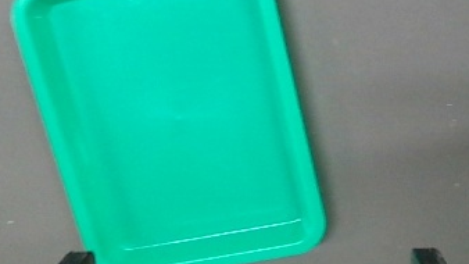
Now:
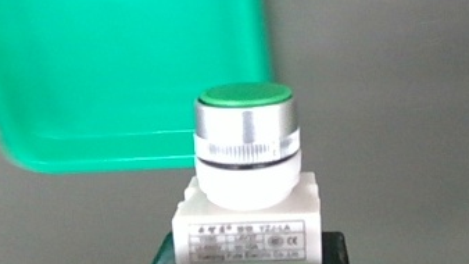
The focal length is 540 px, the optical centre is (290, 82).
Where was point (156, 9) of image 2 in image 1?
[215, 122]
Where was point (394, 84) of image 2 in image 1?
[429, 164]
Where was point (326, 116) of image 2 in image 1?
[373, 201]
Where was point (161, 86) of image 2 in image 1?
[224, 190]
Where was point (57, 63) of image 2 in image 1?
[134, 179]
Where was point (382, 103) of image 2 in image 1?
[421, 183]
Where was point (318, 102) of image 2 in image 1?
[363, 189]
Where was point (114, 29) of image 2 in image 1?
[182, 144]
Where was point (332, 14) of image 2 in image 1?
[364, 108]
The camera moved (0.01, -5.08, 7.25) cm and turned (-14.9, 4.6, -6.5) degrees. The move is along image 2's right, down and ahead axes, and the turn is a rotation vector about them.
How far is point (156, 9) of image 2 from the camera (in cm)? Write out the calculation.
Match in image 1: (215, 122)
Lens distortion: small
Corrected for the turn = (215, 122) rotated by (14.9, -4.6, 6.5) degrees = (172, -32)
Parallax in y = -32 - 9 = -41 px
Pixels from centre = -32 - 82 = -114 px
Depth = (focal length × move down - pixels from centre × move ahead) / parallax = (540 × (-5.08) - (-114) × 7.25) / (-41) = (-2743.2 - (-826.5)) / (-41) = -1916.7 / (-41) = 46.7 cm
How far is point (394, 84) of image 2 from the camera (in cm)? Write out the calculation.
Match in image 1: (429, 164)
Lens distortion: small
Corrected for the turn = (429, 164) rotated by (14.9, -4.6, 6.5) degrees = (381, 35)
Parallax in y = 35 - 84 = -49 px
Pixels from centre = 35 - 82 = -47 px
Depth = (focal length × move down - pixels from centre × move ahead) / parallax = (540 × (-5.08) - (-47) × 7.25) / (-49) = (-2743.2 - (-340.75)) / (-49) = -2402.45 / (-49) = 49.0 cm
